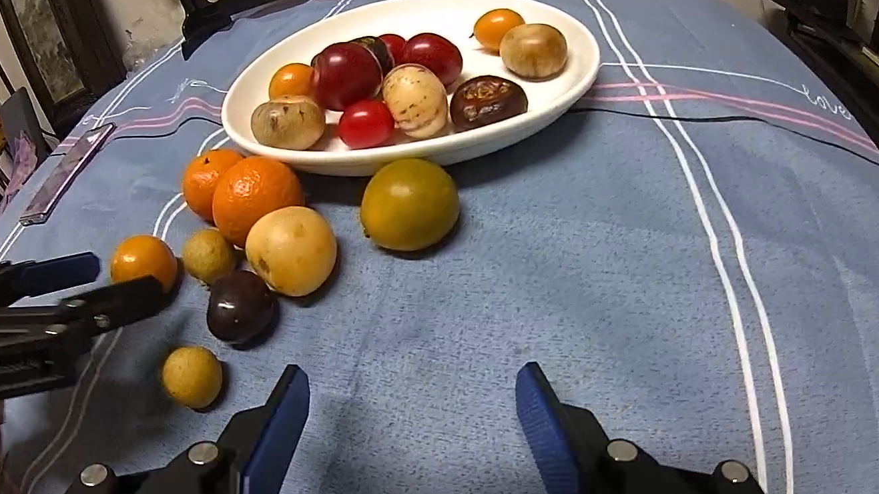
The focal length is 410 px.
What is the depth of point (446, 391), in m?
0.135
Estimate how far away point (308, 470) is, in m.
0.125
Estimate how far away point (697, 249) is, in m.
0.146
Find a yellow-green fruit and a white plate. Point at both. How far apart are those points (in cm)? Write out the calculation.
Yellow-green fruit: at (411, 206), depth ≈ 15.7 cm
White plate: at (448, 14), depth ≈ 31.3 cm
Gap across the image ≈ 20.3 cm
Depth gap = 31.3 − 15.7 = 15.6 cm
Total distance = √(gap across the image² + depth gap²) = √(20.3² + 15.6²) = 25.6 cm
